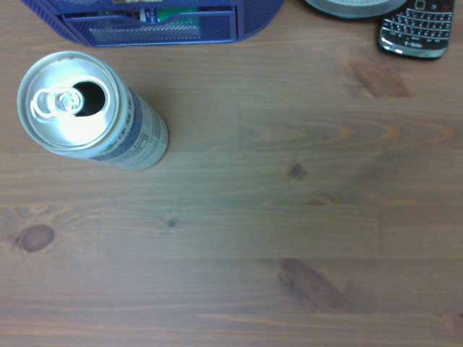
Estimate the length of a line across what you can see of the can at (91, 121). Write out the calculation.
Physical size ≈ 5.4 cm
Edge pixels: (84, 158), (104, 63)
Size in pixels = √((104 - 84)² + (158 - 63)²) = 97 px
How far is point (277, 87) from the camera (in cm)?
37.1
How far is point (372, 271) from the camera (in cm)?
35.9
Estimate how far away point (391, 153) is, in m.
0.365
